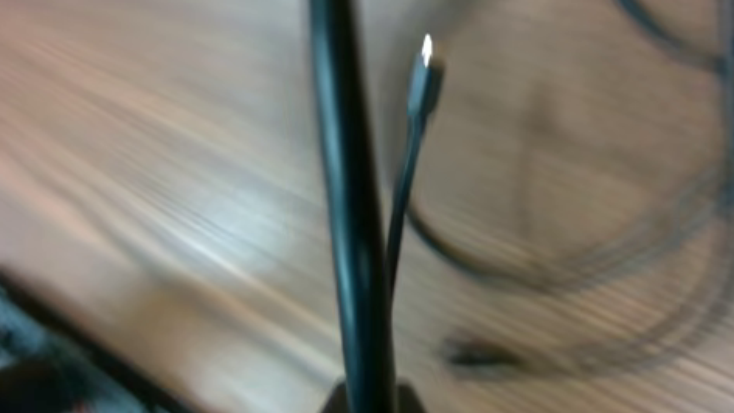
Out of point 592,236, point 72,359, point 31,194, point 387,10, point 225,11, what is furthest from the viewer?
point 31,194

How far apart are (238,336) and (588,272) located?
23.1cm

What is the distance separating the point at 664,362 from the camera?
22.0 cm

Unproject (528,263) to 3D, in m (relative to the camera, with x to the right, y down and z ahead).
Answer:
(0.078, 0.027, 0.241)

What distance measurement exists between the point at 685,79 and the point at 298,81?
0.610ft

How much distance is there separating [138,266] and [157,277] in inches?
0.79

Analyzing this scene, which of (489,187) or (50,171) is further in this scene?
(50,171)

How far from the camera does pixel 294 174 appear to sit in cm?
29.6

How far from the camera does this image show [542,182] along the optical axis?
0.756 feet

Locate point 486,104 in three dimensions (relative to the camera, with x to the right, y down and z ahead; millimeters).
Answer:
(56, -48, 236)

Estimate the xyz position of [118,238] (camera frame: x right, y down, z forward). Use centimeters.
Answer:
(-18.9, 2.4, 38.6)

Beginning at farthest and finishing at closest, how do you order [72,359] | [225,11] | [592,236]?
[72,359] → [225,11] → [592,236]

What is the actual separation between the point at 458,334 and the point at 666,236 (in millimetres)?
111

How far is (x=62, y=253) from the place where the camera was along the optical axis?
16.83 inches

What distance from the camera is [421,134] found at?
25.2cm

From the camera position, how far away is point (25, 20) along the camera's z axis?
1.272 ft

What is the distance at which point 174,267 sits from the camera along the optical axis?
363 millimetres

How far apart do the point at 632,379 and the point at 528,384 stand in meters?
0.049

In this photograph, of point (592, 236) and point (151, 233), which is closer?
point (592, 236)

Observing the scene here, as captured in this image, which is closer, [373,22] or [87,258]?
[373,22]

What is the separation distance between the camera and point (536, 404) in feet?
0.826

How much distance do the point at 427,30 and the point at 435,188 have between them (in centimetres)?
7.7

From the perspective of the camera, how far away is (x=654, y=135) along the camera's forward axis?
206 mm
